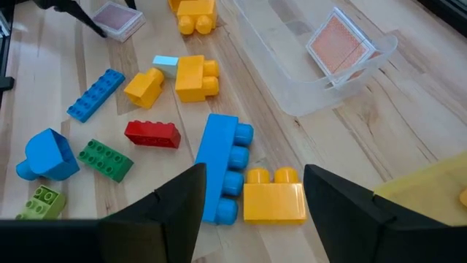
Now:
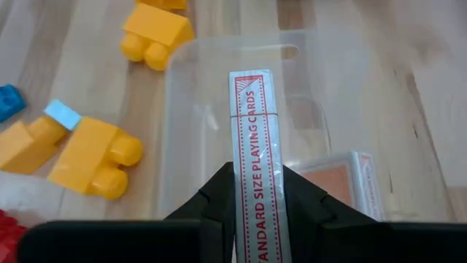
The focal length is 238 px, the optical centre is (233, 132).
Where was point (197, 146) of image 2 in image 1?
[249, 60]
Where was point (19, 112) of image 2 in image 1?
[122, 83]
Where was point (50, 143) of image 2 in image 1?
[158, 84]
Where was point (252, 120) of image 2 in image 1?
out of view
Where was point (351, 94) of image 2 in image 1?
[319, 13]
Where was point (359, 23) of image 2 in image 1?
out of view
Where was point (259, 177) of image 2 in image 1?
out of view
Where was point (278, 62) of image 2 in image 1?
[272, 11]
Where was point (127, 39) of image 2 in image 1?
[182, 19]
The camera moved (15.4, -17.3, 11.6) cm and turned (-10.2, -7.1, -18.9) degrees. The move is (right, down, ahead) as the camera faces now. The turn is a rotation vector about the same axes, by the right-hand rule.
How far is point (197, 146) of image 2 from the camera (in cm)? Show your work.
Same point in image 1: (249, 60)
Lens distortion: small
With the camera's turn undone = (249, 60) rotated by (10.2, 7.1, 18.9) degrees = (313, 24)
Parallax in y = 24 − 146 = -122 px
Pixels from centre = 24 − 132 = -108 px
Depth = (focal length × move down − pixels from centre × move ahead) / parallax = (238 × (-17.3) − (-108) × 11.6) / (-122) = (-4117.4 − (-1252.8)) / (-122) = -2864.6 / (-122) = 23.5 cm
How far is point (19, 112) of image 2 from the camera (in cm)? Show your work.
Same point in image 1: (122, 83)
Lens distortion: small
With the camera's turn undone = (122, 83) rotated by (10.2, 7.1, 18.9) degrees = (179, 11)
Parallax in x = 179 − 19 = 160 px
Pixels from centre = 179 − 233 = -54 px
Depth = (focal length × move right − pixels from centre × move ahead) / parallax = (238 × 15.4 − (-54) × 11.6) / 160 = (3665.2 − (-626.4)) / 160 = 4291.6 / 160 = 26.8 cm
